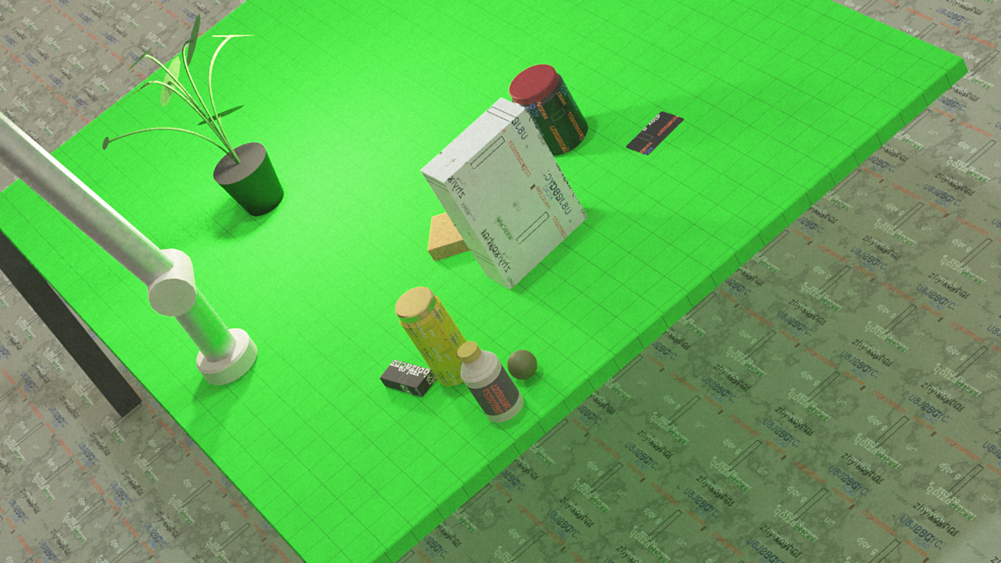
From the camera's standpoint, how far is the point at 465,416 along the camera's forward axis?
10.185 ft

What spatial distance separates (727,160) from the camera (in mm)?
3253

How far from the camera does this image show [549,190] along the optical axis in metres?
3.24

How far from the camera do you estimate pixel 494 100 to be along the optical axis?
143.16 inches

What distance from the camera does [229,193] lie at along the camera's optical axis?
3670mm

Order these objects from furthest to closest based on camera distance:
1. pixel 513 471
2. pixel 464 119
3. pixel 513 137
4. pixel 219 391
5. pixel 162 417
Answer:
pixel 162 417 → pixel 513 471 → pixel 464 119 → pixel 219 391 → pixel 513 137

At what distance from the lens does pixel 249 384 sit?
3381 millimetres

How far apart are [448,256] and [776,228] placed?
0.54 m

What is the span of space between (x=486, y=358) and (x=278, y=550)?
1179mm

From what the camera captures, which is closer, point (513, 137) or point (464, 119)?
point (513, 137)

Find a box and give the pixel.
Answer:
(505, 193)

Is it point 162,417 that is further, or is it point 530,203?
point 162,417

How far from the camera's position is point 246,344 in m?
3.40

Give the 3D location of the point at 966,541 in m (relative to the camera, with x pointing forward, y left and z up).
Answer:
(3.371, -0.712, -0.397)

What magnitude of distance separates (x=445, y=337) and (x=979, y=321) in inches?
41.58

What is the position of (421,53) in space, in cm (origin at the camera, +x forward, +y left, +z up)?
(383.9, 13.8, 39.7)

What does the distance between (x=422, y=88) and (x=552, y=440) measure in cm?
67.8

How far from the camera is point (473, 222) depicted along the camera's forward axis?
318.2 cm
